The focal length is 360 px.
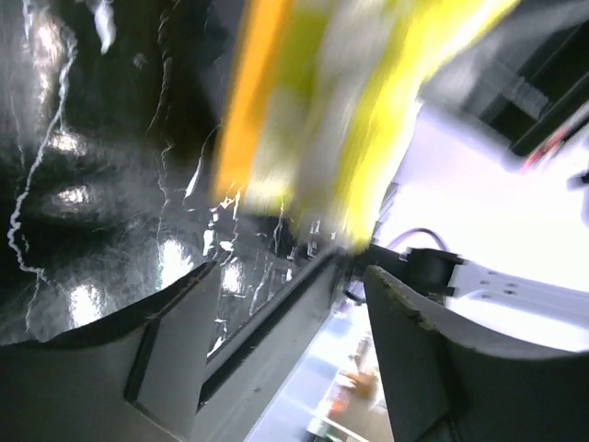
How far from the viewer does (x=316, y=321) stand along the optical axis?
45.8 cm

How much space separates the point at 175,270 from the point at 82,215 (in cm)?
6.1

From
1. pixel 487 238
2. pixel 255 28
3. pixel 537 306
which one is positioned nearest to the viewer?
pixel 255 28

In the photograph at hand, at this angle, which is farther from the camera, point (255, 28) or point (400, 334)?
point (255, 28)

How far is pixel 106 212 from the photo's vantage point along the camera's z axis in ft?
0.426

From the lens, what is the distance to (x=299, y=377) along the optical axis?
474 millimetres

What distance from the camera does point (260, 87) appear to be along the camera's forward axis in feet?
0.426

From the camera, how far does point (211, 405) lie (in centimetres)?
26.0

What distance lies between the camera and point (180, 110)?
5.73 inches

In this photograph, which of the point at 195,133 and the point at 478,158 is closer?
the point at 195,133

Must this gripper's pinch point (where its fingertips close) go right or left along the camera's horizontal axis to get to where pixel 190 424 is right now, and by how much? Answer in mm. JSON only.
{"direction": "left", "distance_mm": 30}

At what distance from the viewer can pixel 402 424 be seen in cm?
9.6

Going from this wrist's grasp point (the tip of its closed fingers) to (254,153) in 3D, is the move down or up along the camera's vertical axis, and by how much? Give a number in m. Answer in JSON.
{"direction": "up", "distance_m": 0.049}

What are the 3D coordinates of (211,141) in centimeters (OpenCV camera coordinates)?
(-4.0, -3.9, 16.9)

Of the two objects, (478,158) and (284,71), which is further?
(478,158)

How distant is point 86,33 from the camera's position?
10.4cm

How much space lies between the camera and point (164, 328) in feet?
0.280

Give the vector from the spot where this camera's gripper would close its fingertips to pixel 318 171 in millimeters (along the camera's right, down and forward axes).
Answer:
(10, -38, -19)

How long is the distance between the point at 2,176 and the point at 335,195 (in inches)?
3.95

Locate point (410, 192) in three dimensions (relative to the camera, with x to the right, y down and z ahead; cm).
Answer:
(25.9, -7.1, 80.7)

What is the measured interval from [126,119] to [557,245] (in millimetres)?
839

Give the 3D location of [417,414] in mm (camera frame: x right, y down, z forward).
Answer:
(29, 45, 85)

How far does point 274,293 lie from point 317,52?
0.728 feet

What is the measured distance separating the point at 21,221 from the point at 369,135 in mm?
110

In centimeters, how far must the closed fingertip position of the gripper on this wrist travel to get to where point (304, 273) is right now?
21.6

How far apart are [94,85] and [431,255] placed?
0.472 m

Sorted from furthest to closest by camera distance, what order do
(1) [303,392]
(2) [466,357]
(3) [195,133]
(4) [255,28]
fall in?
(1) [303,392]
(3) [195,133]
(4) [255,28]
(2) [466,357]
